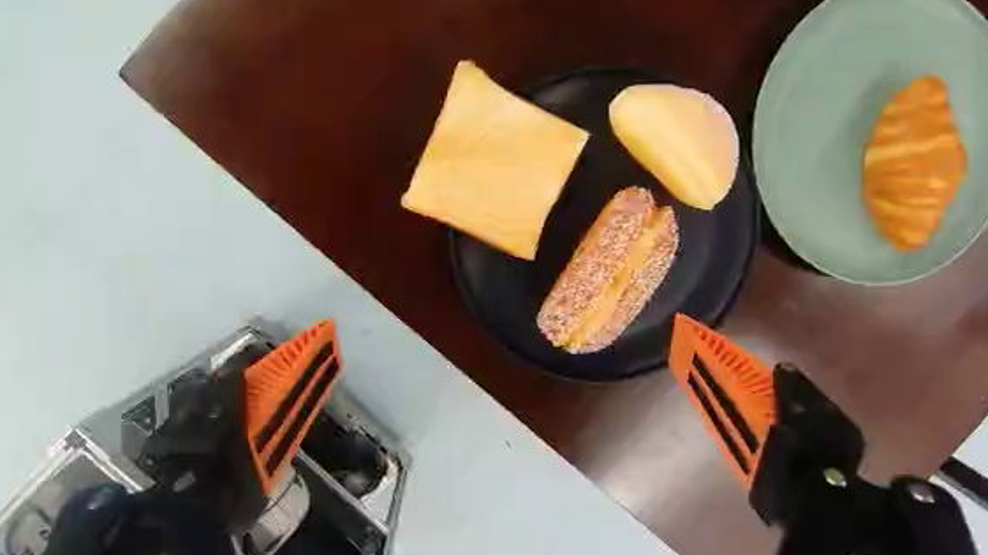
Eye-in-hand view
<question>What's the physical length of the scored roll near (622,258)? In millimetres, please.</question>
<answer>127</answer>
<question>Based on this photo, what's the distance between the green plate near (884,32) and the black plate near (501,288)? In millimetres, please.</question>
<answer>373</answer>
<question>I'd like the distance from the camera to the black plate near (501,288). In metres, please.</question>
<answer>0.344</answer>
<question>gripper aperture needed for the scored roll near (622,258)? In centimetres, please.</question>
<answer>6.2</answer>
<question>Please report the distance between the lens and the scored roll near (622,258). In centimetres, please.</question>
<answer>29.9</answer>
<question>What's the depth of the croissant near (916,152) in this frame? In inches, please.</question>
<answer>12.8</answer>
